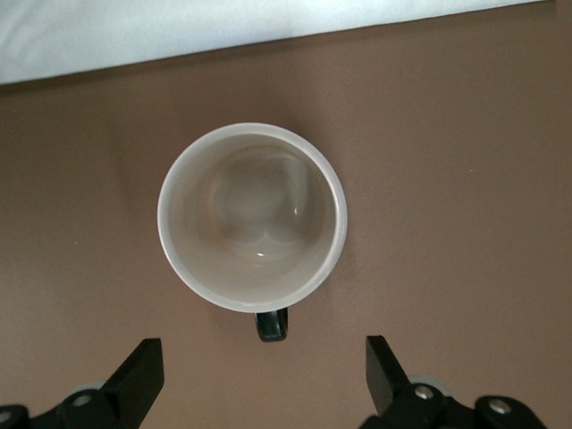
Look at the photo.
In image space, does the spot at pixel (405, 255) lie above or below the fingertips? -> above
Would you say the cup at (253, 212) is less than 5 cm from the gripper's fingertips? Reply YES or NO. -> NO
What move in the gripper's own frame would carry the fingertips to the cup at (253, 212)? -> 1.4 cm left, 5.1 cm up, 9.9 cm forward
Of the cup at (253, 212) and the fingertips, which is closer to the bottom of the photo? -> the fingertips
